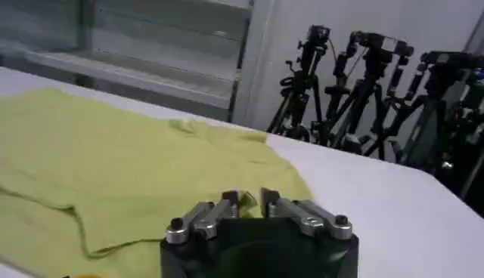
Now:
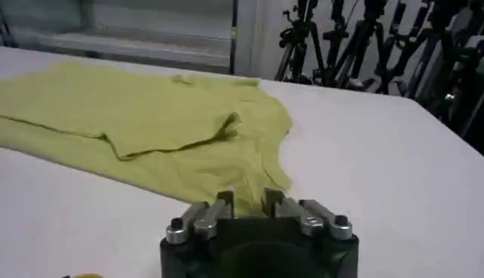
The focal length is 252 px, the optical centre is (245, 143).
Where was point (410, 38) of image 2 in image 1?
[405, 102]
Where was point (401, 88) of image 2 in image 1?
[395, 148]
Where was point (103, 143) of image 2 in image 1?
[69, 221]
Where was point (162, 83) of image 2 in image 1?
[158, 129]
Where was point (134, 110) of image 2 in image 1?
[120, 165]
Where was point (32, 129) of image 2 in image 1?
out of view
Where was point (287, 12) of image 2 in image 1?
[290, 62]
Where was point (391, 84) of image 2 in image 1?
[386, 143]
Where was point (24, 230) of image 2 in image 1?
out of view
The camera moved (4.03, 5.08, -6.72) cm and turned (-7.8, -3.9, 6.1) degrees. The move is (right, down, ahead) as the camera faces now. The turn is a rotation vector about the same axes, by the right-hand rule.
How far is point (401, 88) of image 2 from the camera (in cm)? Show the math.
In image 1: (395, 148)
Lens distortion: small
Corrected for the turn = (395, 148) rotated by (7.8, 3.9, -6.1) degrees = (419, 95)
Parallax in x = 419 - 401 = 18 px
Pixels from centre = 419 - 245 = 174 px
Depth = (focal length * move right - pixels from centre * move ahead) / parallax = (252 * 4.03 - 174 * (-6.72)) / 18 = (1015.56 - (-1169.28)) / 18 = 2184.84 / 18 = 121.4 cm
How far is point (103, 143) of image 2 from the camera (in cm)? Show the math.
In image 1: (69, 221)
Lens distortion: small
Corrected for the turn = (69, 221) rotated by (7.8, 3.9, -6.1) degrees = (106, 198)
Parallax in y = 198 - 143 = 55 px
Pixels from centre = 198 - 143 = 55 px
Depth = (focal length * move down - pixels from centre * move ahead) / parallax = (252 * 5.08 - 55 * (-6.72)) / 55 = (1280.16 - (-369.6)) / 55 = 1649.76 / 55 = 30.0 cm
